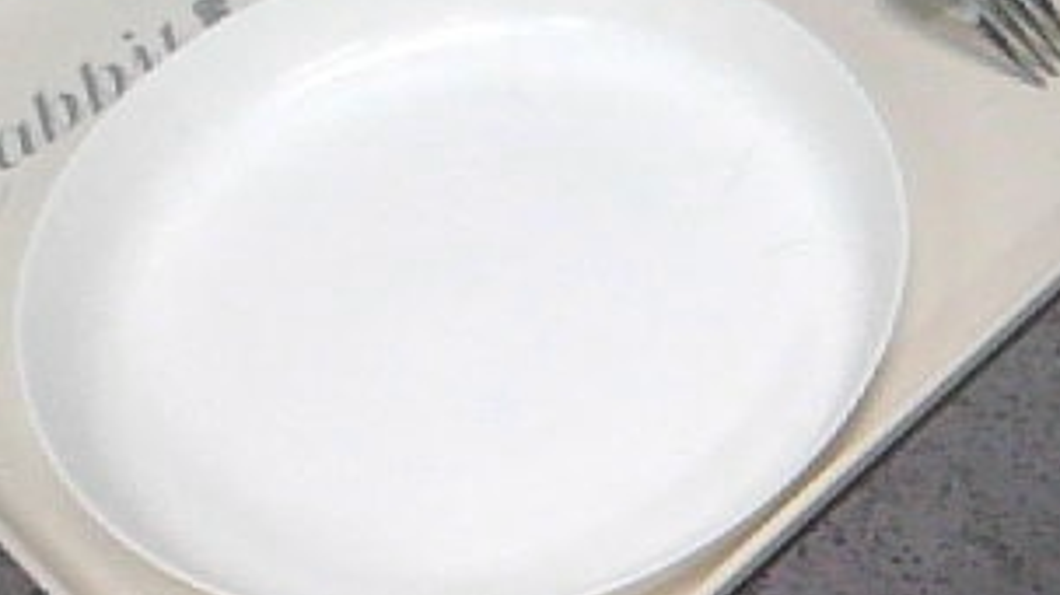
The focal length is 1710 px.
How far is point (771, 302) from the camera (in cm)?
36.1
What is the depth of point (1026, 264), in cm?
36.6
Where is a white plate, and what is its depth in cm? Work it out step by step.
Pixel: (470, 281)
Endpoints: (22, 287), (900, 287)
Apparent size = 900 - 22 = 878 px
Real size ≈ 18.3 cm
Depth = focal length × real size / apparent size = 1710 × 18.3 / 878 = 35.6 cm
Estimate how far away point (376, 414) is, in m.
0.35
